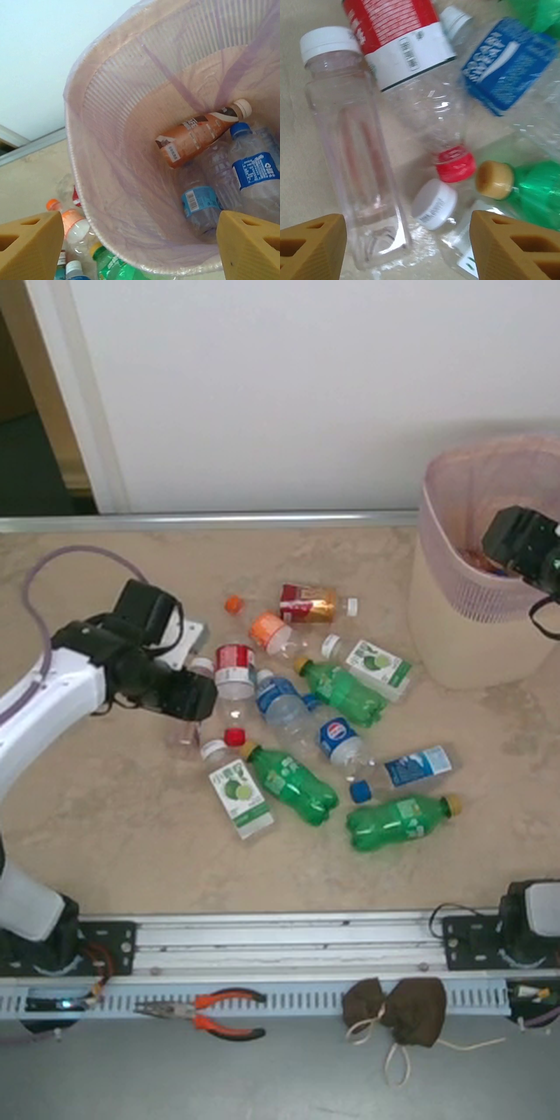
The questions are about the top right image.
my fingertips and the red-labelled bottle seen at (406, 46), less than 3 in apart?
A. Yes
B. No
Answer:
B. No
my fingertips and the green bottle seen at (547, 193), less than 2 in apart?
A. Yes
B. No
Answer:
B. No
